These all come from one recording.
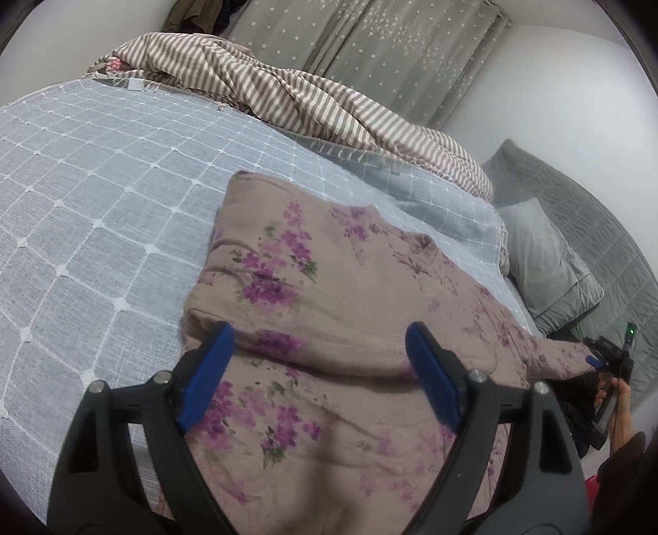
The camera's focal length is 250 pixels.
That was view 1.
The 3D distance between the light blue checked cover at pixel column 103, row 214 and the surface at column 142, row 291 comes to 111 mm.
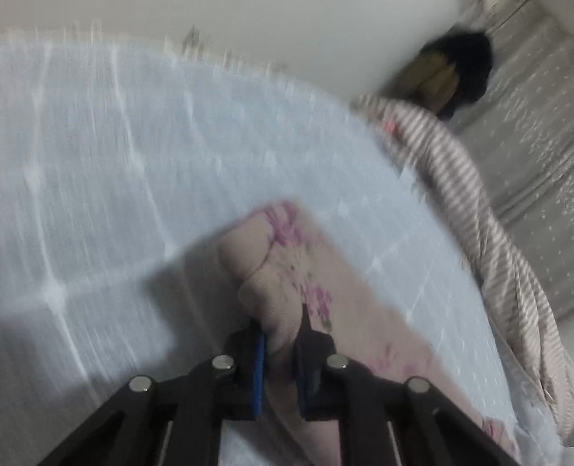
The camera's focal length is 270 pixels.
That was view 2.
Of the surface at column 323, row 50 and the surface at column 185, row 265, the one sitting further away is the surface at column 323, row 50.
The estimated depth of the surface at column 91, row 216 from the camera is 94 mm.
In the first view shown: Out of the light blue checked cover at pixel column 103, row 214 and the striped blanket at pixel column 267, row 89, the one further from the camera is the striped blanket.
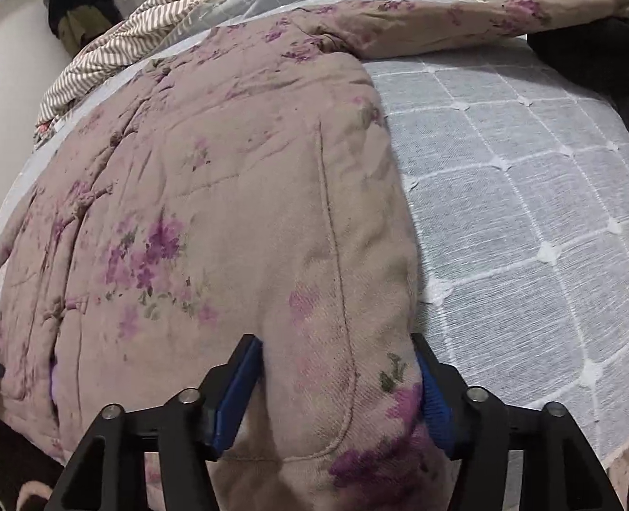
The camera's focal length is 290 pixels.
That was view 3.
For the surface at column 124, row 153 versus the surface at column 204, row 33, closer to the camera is the surface at column 124, row 153.
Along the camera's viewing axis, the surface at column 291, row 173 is 148 mm out.
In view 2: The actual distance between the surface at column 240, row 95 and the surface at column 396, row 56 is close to 1815 mm.
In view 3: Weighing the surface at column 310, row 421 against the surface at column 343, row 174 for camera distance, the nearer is the surface at column 310, row 421.
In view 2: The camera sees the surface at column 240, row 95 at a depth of 238 mm.
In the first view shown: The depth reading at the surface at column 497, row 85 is 1407 mm.
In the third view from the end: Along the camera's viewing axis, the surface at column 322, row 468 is 119 mm out.
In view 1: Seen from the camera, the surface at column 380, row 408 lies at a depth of 169 mm.
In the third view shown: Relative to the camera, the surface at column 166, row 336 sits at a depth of 128 mm.
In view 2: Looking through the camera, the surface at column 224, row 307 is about 117 mm away.
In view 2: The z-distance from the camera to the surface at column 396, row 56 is 1449 mm.
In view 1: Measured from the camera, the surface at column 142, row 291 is 172 mm away.
